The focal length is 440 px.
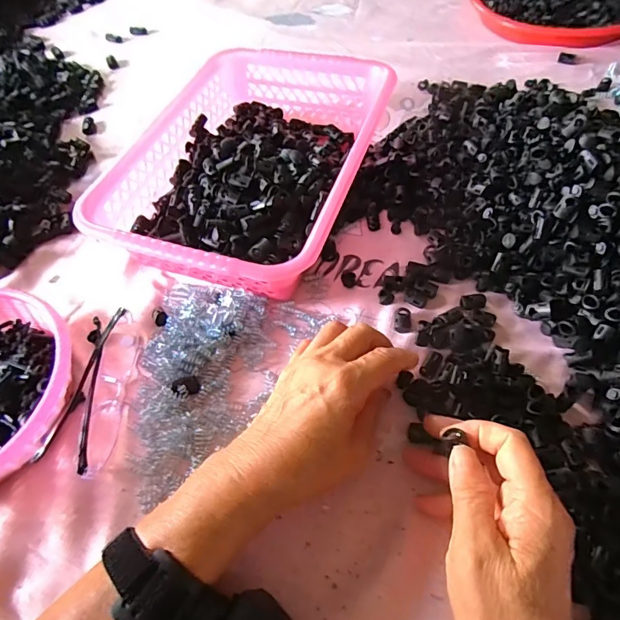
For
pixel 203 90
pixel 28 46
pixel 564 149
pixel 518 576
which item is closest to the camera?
pixel 518 576

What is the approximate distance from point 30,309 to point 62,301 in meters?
0.040

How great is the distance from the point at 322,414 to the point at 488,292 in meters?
0.207

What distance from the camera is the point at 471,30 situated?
64.7cm

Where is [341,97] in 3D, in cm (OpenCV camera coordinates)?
(3.6, -24.2, 50.1)

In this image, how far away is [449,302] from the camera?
37.7 cm

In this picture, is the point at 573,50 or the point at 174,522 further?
the point at 573,50

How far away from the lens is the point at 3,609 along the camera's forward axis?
0.904 ft

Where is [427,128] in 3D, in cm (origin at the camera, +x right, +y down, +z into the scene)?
(12.6, -19.4, 47.0)

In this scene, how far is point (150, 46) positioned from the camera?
0.683m

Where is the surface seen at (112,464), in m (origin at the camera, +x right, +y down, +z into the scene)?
(-0.144, 0.113, 0.321)

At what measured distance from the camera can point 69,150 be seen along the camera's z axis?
0.526m

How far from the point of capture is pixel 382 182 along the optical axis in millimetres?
443

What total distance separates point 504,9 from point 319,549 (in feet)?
2.356

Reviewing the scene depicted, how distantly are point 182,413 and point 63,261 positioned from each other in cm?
22.6

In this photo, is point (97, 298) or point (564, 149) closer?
point (564, 149)

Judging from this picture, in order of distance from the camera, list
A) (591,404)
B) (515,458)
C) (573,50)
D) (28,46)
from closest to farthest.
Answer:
(515,458) → (591,404) → (573,50) → (28,46)

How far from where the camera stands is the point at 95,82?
62.6 cm

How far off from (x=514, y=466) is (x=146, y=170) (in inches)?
15.70

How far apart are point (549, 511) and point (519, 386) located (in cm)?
11.3

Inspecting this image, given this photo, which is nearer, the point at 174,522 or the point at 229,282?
the point at 174,522

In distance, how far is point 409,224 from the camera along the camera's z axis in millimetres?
433

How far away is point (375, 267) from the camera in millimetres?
409
